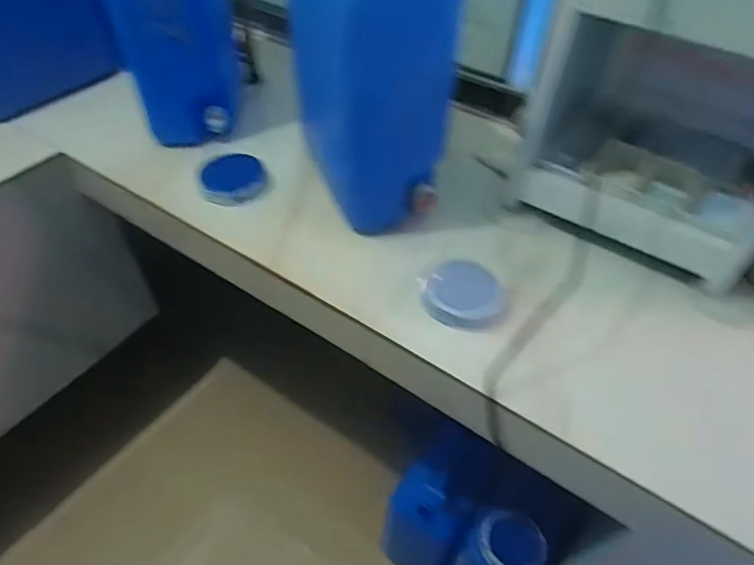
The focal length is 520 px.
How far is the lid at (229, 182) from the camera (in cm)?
91.5
